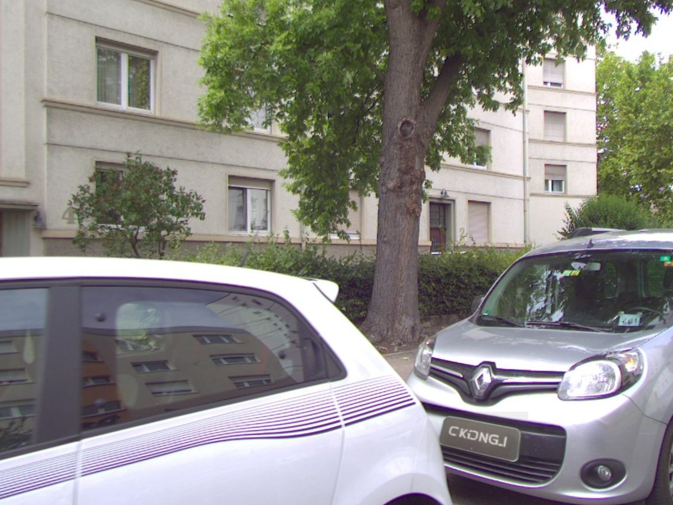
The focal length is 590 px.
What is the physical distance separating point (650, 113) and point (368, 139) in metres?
36.3

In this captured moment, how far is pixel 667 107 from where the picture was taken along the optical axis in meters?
40.8

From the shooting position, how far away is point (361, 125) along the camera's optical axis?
10952mm

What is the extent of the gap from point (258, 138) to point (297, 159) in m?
6.64

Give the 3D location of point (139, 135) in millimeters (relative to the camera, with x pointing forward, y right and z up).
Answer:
(15178, -5104, 2913)

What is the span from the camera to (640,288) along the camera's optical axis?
19.6 feet

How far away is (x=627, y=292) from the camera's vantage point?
611 centimetres

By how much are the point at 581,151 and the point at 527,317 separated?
3377cm

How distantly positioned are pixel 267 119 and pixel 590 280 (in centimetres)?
566

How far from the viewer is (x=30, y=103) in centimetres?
1370

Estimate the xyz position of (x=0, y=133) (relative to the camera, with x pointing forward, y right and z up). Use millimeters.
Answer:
(13507, -7689, 2609)

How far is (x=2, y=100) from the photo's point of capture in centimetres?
1351

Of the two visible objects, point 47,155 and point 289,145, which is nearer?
point 289,145

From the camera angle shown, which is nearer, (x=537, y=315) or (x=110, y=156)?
(x=537, y=315)

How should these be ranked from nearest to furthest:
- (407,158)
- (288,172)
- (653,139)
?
(407,158)
(288,172)
(653,139)

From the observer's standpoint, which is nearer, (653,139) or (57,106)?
(57,106)

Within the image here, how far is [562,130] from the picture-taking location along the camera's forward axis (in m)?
34.1

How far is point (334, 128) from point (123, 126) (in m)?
6.69

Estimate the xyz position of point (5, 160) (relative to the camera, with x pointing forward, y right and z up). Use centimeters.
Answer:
(1351, -758, 203)

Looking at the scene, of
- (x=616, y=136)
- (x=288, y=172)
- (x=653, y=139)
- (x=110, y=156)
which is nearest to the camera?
(x=288, y=172)

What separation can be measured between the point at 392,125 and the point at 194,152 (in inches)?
330

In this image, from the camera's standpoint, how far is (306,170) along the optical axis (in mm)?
11592

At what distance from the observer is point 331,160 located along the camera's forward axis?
36.9 ft
